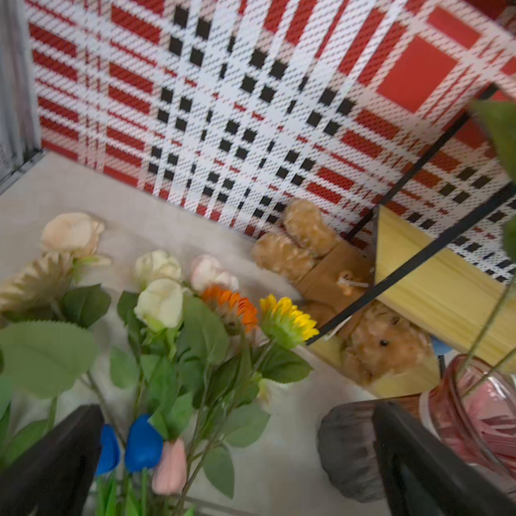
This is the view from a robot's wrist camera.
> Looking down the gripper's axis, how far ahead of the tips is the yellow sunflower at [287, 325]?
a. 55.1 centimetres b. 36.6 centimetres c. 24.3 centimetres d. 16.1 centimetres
c. 24.3 centimetres
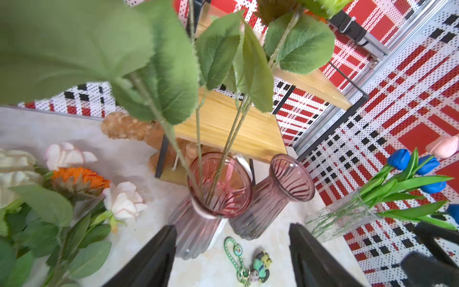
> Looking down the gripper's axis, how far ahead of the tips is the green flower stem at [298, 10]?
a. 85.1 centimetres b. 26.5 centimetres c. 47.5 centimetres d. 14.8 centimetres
d. 14.8 centimetres
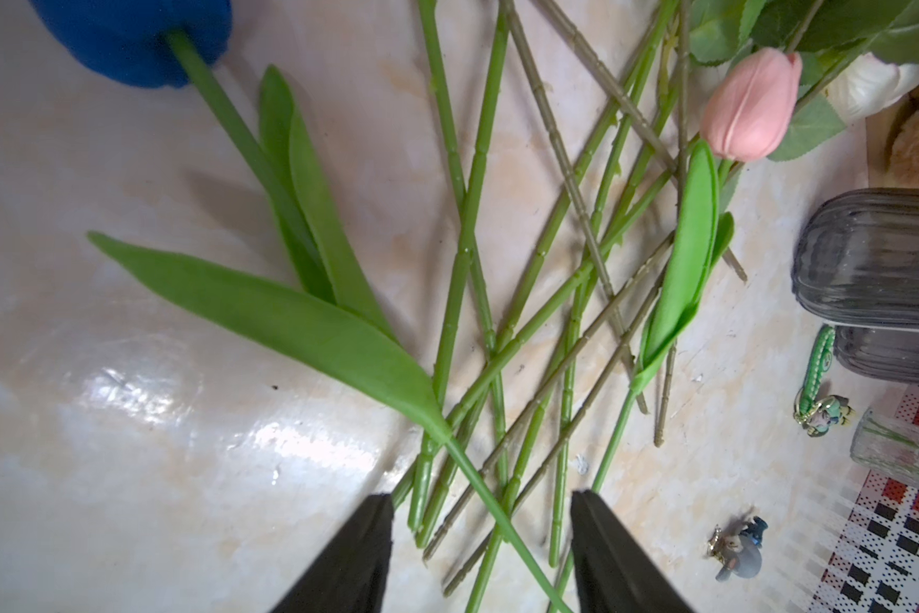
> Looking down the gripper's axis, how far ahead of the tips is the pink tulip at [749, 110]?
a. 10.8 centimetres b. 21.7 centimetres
a. 10.8 centimetres
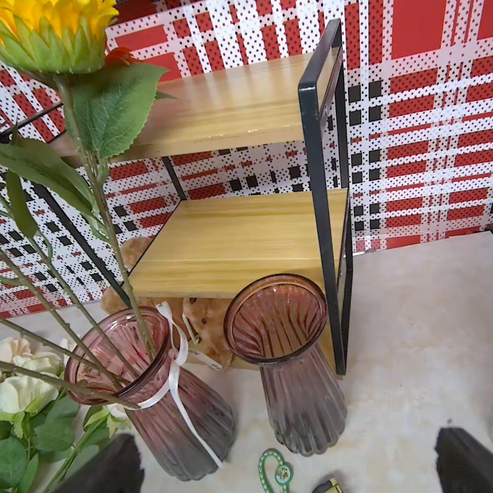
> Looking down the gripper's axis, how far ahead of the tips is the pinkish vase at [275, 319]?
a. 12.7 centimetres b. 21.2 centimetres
b. 21.2 centimetres
